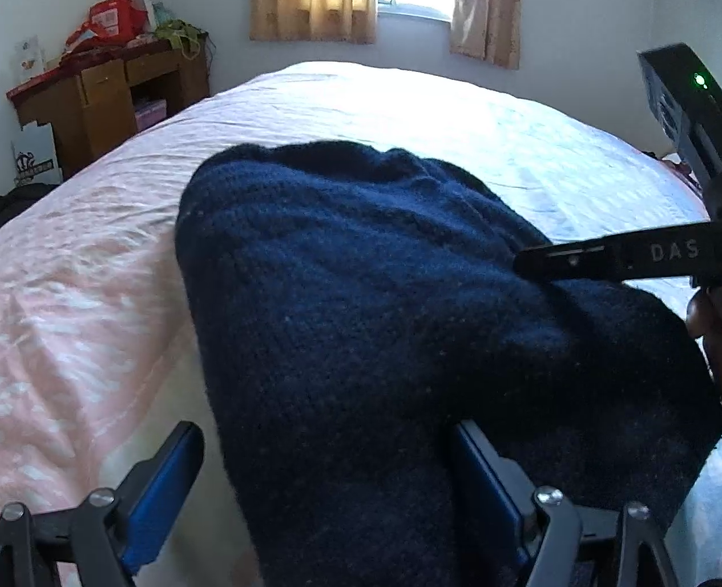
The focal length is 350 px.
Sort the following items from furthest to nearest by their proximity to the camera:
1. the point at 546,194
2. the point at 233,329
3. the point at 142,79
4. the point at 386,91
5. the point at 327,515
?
the point at 142,79
the point at 386,91
the point at 546,194
the point at 233,329
the point at 327,515

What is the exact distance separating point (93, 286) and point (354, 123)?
13.93 inches

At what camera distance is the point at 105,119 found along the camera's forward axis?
1.313 meters

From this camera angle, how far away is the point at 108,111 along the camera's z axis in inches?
51.62

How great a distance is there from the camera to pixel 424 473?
8.7 centimetres

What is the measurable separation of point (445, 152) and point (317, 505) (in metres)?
0.377

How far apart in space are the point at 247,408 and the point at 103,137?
2.018 meters

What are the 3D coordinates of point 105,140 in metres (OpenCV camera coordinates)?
(-1.322, -0.869, 1.358)

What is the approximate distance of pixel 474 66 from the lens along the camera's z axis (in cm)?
167.9

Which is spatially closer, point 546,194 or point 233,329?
point 233,329

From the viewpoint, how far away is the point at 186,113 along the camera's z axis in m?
0.423

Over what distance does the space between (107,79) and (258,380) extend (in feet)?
6.883

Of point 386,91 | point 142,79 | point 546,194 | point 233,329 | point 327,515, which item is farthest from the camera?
point 142,79

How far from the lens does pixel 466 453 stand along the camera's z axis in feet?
0.289

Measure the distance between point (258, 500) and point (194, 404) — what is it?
5.8cm

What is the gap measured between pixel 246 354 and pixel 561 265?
0.463 ft

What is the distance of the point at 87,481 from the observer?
0.087 metres

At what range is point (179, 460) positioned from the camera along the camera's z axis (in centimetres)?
8.0

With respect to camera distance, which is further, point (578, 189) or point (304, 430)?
point (578, 189)

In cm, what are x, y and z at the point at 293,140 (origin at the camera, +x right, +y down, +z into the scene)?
(-6.9, -16.6, 34.6)

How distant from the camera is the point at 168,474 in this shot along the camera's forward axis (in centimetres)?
7.2

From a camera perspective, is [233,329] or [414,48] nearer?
[233,329]

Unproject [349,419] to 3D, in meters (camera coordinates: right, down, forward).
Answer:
(-0.003, 0.032, 0.085)
